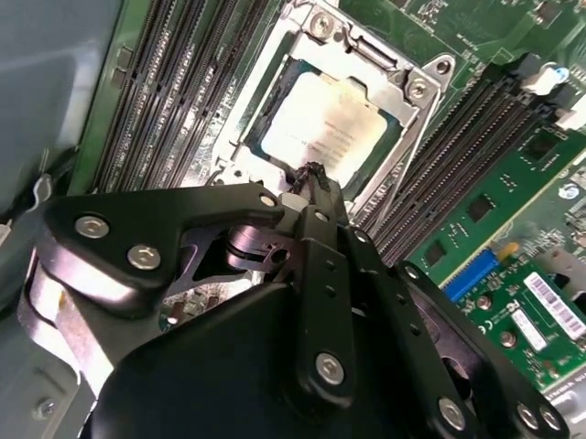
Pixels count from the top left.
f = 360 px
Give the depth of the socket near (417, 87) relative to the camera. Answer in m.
~0.146 m
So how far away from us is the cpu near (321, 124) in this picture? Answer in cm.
~15.1 cm
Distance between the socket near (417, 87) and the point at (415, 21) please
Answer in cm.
~2.4 cm
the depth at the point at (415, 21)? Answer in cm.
~13.8 cm
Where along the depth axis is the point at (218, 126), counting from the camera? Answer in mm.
~158 mm
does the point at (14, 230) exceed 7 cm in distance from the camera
Yep
